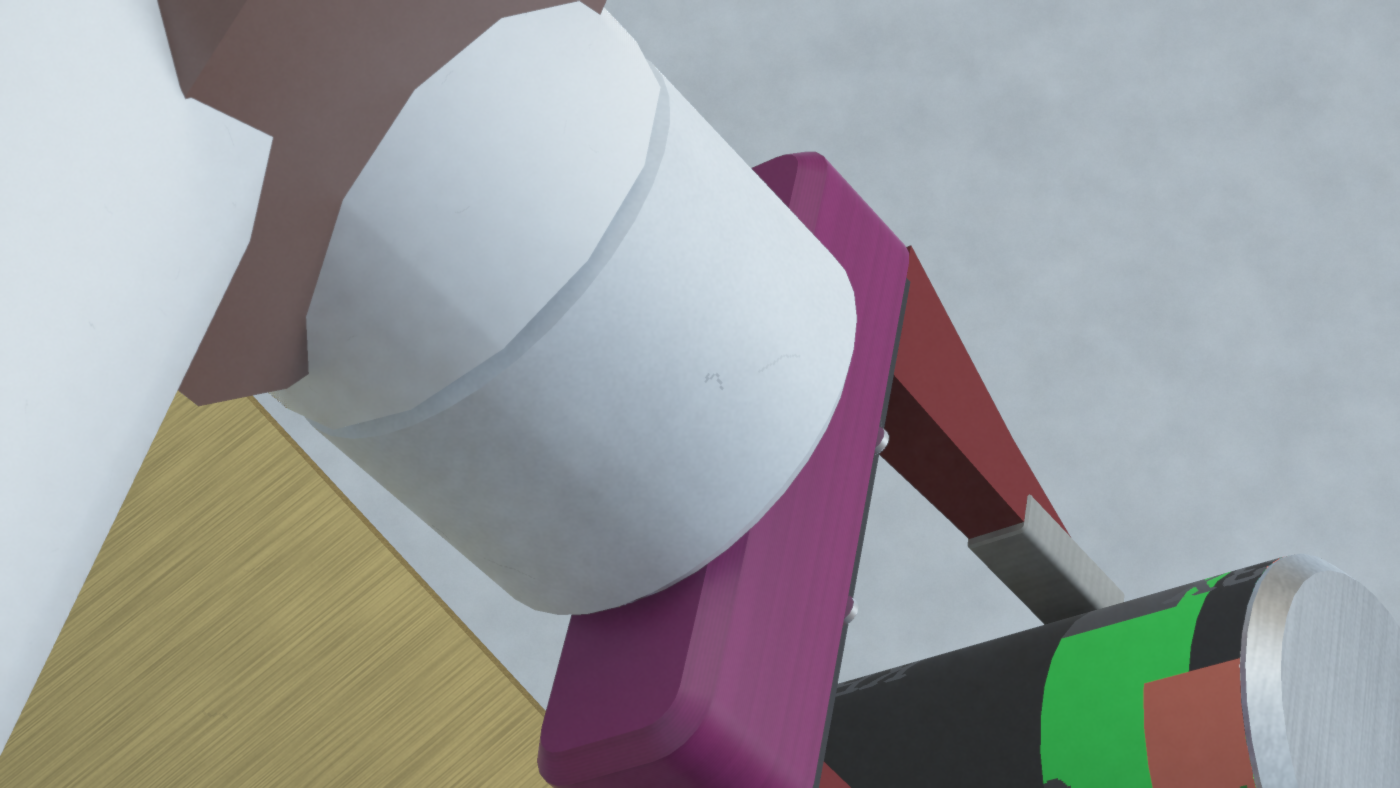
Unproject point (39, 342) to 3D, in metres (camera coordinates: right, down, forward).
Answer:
(-0.064, -0.005, 0.254)

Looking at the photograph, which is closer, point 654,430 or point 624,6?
point 654,430

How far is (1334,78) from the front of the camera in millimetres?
1672

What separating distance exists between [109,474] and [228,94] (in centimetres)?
4.8

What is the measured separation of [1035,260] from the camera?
1.614 m

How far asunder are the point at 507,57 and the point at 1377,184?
1.378 metres

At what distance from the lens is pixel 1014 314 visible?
1598 millimetres

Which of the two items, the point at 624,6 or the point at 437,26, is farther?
the point at 624,6

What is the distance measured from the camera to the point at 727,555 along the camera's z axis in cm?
37.8

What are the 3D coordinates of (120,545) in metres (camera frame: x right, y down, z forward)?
(-0.157, 0.041, 0.711)

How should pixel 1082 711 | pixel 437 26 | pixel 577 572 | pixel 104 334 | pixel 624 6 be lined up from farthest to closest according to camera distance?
pixel 624 6
pixel 1082 711
pixel 577 572
pixel 437 26
pixel 104 334

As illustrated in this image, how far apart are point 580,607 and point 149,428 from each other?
10.9cm

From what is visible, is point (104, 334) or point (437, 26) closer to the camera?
point (104, 334)

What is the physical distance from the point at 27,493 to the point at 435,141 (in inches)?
3.80

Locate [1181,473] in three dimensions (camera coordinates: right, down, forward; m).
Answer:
(0.285, 0.047, 1.552)

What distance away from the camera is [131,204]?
271 millimetres

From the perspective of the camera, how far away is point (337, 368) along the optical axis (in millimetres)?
349

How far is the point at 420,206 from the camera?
33.4cm

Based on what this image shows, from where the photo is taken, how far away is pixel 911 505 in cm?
154.3

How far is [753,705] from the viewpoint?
14.54 inches

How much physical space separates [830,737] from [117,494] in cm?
21.5

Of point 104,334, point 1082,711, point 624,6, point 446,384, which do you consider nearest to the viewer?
point 104,334

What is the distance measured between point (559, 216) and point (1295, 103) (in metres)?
1.388
